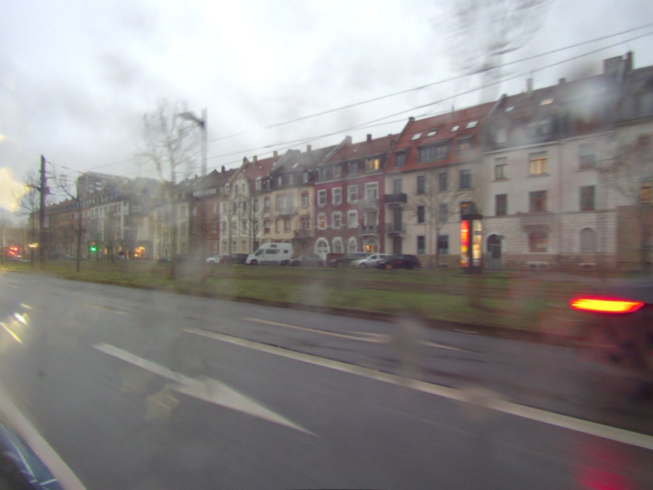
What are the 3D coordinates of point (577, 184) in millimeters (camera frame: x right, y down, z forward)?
(21660, -5032, 34442)

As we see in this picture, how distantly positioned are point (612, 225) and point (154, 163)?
3433 cm

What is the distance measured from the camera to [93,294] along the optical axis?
51.0ft

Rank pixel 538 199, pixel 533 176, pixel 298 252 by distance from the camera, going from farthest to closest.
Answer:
pixel 298 252
pixel 538 199
pixel 533 176

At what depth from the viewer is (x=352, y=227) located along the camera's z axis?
5239 cm

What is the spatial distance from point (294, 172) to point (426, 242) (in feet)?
88.5

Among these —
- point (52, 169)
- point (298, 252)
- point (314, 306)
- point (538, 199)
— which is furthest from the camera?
point (298, 252)

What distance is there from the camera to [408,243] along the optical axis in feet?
152

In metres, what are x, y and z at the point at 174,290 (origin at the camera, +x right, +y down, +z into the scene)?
(-5.43, 1.60, 14.76)

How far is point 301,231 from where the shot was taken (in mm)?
58767

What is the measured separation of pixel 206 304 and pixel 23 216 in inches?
1258

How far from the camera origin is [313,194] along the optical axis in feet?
188

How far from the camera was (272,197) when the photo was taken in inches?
2484

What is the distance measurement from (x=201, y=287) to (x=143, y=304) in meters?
2.68

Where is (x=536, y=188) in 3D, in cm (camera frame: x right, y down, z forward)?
(1938, -502, 3698)

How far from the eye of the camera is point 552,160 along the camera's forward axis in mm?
36030

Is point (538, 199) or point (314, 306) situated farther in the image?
point (538, 199)

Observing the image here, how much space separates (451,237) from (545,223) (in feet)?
31.1

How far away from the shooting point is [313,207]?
57073 mm

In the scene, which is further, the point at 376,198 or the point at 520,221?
the point at 376,198

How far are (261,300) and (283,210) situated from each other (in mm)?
50771

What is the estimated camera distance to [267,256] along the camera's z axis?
4822 centimetres

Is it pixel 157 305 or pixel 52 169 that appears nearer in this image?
pixel 157 305
